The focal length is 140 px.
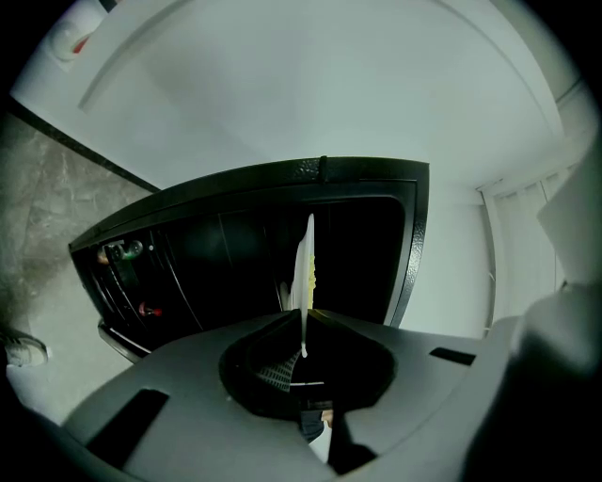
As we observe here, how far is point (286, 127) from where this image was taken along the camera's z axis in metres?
0.42

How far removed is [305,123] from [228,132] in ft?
0.89

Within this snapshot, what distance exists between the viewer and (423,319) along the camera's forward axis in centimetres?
75.8

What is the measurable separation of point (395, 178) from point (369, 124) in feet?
1.74

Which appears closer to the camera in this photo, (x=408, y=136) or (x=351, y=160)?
(x=351, y=160)

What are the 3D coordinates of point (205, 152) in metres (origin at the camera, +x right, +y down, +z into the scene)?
(-0.356, -0.313, 0.409)

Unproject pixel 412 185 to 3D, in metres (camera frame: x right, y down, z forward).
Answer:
(0.107, -0.052, 0.114)

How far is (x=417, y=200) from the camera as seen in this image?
0.12 metres

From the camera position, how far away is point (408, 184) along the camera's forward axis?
11.3cm

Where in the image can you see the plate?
(308, 267)

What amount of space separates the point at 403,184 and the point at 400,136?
0.60 m

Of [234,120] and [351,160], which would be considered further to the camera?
[234,120]

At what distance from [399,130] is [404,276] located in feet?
2.12

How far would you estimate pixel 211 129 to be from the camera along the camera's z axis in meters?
0.37

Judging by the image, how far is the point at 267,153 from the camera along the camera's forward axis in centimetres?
45.4

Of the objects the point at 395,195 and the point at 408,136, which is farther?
the point at 408,136

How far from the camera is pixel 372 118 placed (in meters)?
0.41

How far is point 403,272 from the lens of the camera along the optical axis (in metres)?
0.14
